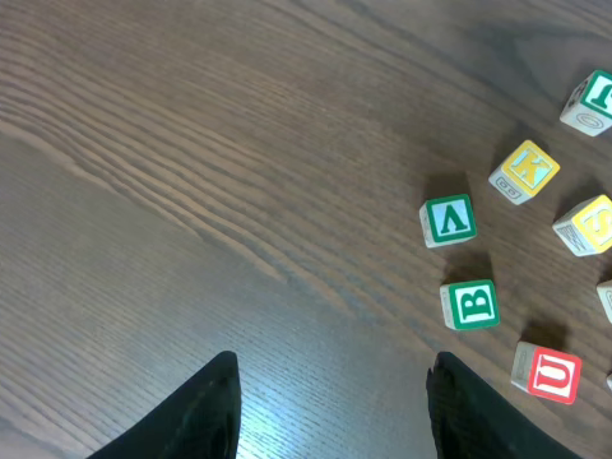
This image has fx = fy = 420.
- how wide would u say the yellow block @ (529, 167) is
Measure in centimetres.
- 3.0 cm
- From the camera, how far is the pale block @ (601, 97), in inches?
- 11.4 in
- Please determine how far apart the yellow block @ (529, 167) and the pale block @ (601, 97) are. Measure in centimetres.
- 7.3 cm
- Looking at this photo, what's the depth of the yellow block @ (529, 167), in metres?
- 0.284 m
